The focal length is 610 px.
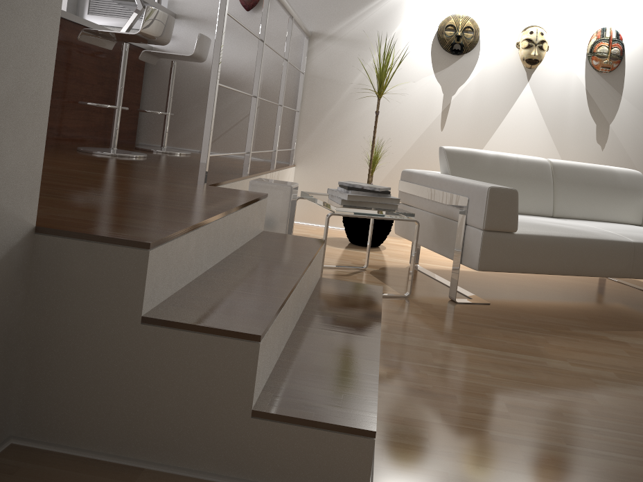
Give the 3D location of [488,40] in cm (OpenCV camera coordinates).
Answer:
(126, -150, 439)

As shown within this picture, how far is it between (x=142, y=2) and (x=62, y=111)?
106 centimetres

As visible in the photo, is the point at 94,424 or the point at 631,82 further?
the point at 631,82

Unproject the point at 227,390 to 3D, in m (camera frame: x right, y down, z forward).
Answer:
(-0.19, 0.30, 1.29)

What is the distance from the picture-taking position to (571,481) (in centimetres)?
149

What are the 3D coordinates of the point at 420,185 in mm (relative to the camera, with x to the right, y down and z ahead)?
(539, -300, 3306)

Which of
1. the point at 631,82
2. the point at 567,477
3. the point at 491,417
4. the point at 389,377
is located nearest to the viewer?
the point at 567,477

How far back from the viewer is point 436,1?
173 inches

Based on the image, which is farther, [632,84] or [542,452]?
[632,84]

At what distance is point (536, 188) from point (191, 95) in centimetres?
271

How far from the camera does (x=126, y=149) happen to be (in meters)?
4.02

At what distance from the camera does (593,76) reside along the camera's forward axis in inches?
172

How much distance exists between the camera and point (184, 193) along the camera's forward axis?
6.91ft

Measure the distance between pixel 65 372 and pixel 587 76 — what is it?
421cm

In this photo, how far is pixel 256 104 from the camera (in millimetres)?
3141

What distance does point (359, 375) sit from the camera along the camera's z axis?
5.01 feet

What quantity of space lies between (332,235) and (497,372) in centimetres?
242

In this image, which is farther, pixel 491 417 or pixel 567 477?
pixel 491 417

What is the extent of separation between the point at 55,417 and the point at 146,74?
3.88 m

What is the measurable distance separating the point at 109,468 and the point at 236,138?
144 inches

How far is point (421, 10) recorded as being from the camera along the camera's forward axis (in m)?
4.41

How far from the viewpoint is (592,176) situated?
12.2 ft

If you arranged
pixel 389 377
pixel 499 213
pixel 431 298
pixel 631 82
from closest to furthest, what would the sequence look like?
pixel 389 377, pixel 499 213, pixel 431 298, pixel 631 82
